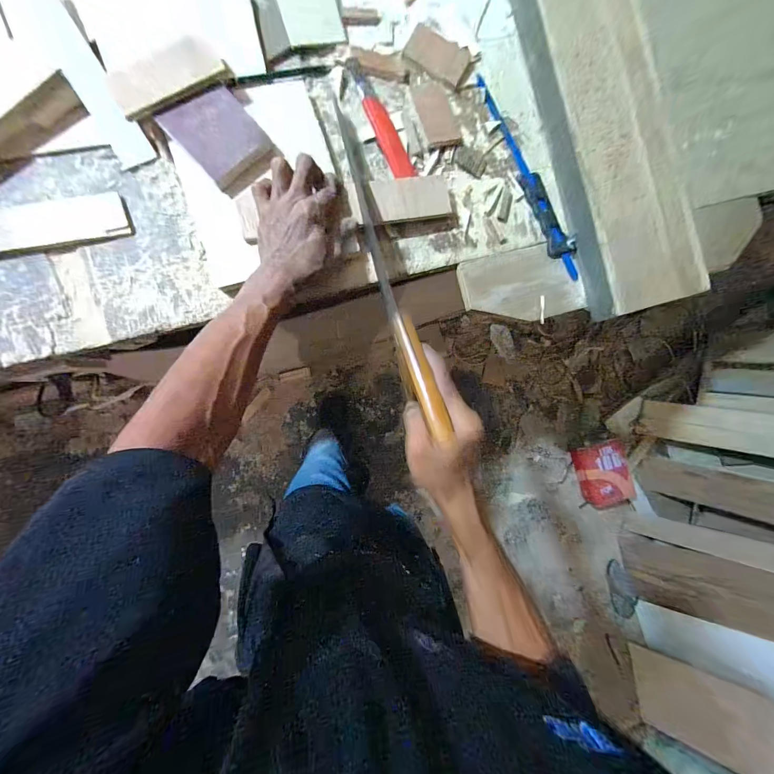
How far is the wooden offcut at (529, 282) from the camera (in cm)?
45.0
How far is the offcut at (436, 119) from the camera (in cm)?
43.1
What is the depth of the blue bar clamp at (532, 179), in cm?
44.4
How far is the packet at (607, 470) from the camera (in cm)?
129.0
